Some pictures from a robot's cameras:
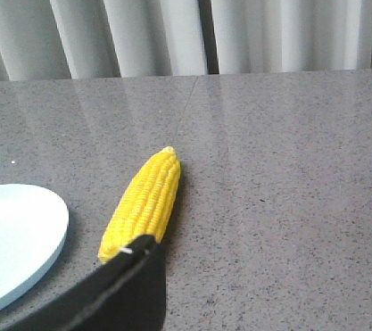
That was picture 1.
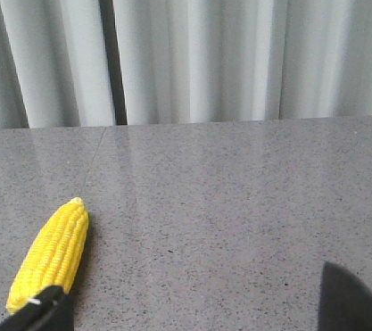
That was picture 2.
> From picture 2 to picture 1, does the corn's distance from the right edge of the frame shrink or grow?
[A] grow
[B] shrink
B
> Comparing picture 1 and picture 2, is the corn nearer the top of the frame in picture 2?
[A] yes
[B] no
B
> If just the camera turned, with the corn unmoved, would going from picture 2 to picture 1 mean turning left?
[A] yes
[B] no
A
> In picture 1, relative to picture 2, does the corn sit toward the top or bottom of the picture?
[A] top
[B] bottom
A
